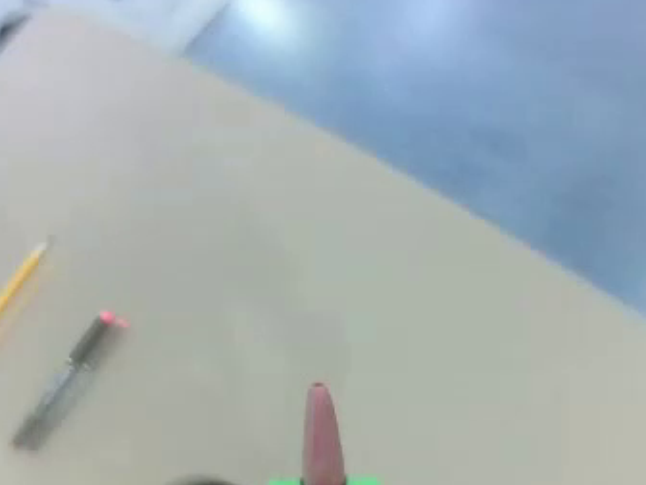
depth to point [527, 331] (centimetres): 40.5
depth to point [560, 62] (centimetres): 158.3
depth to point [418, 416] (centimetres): 40.8
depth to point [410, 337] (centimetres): 43.2
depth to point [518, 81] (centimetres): 160.5
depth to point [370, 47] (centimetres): 181.5
